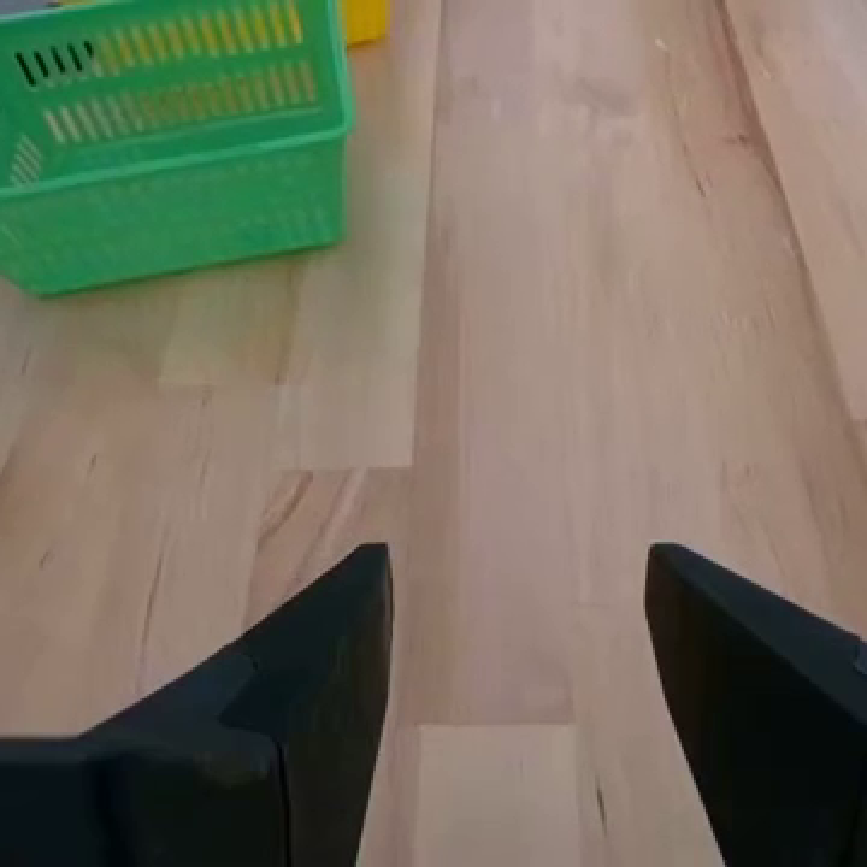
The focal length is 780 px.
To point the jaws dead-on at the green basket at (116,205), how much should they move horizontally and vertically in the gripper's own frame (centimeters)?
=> Left 12.5 cm, up 3.7 cm.
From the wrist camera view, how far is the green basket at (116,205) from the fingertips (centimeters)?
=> Around 21.9 cm.
